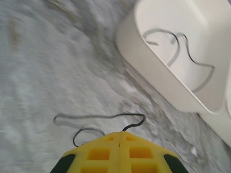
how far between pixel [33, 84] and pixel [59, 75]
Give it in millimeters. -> Approximately 36 mm.
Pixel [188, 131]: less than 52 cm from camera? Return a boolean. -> True
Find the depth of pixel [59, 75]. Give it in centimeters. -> Approximately 20.4 cm.
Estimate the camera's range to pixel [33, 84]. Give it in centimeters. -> Approximately 18.5 cm.
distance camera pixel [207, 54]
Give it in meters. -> Approximately 0.404 m.
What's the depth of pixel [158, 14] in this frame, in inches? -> Approximately 13.7 in.
